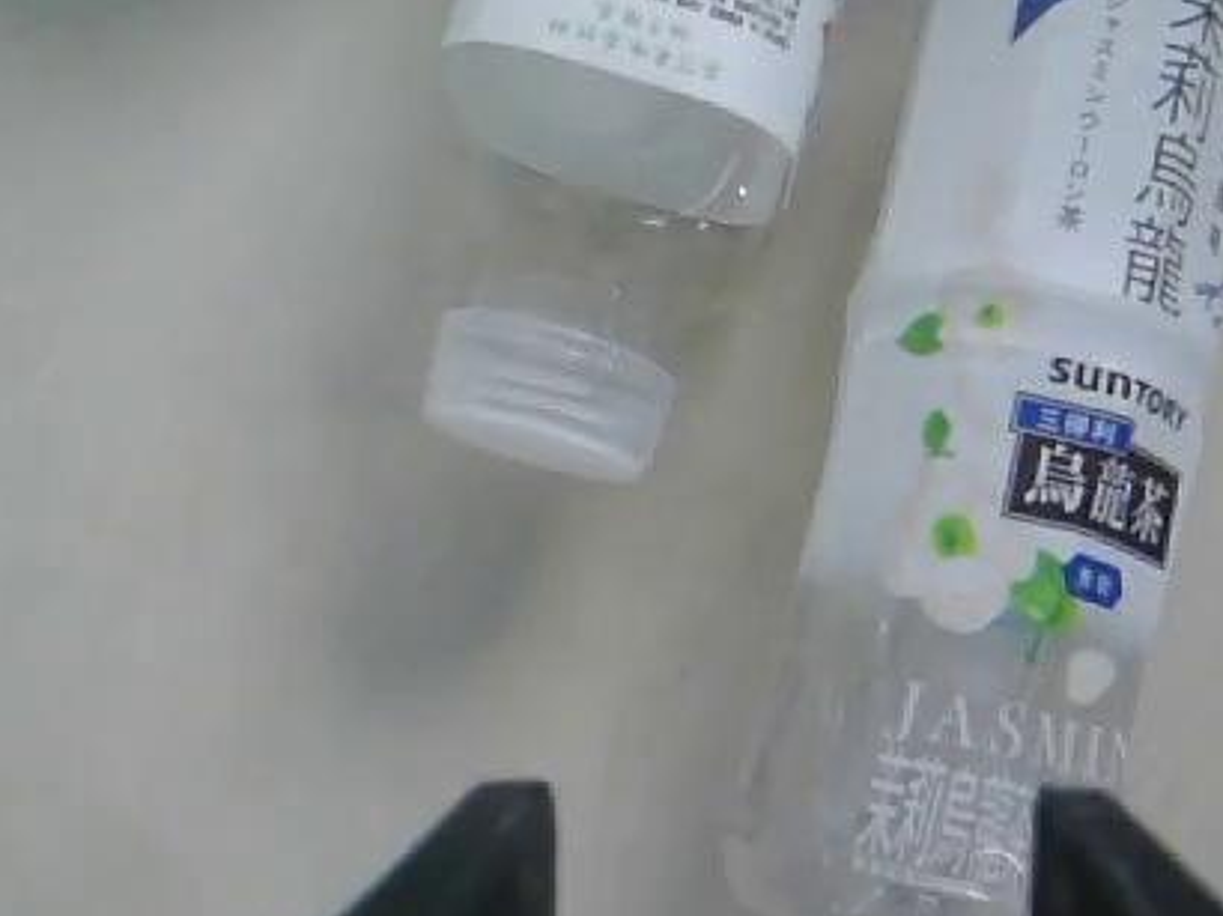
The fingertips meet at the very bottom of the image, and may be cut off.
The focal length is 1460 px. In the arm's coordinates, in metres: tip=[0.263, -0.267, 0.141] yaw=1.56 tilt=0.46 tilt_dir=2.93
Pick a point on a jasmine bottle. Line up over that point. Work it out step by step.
Jasmine bottle: pixel (1039, 449)
Spot straight below the gripper: (731, 758)
Gap right in the image ≈ 0.046 m
Gap up in the image ≈ 0.049 m
Image right, in the arm's axes = (cos(yaw), sin(yaw)) = (cos(1.56), sin(1.56)) = (0.011, 1.000)
Image up, in the arm's axes = (-sin(yaw), cos(yaw)) = (-1.000, 0.011)
Move = gap right · image right + gap up · image up = 0.046 · (0.011, 1.000) + 0.049 · (-1.000, 0.011) = (-0.048, 0.047) m
New position = tip + move = (0.263, -0.267) + (-0.048, 0.047) = (0.215, -0.220) m
Length of the move = √((-0.048)² + 0.047²) = 0.067 m
Lined up before the move (within 0.02 m)? 0.067 ≥ 0.02, so no
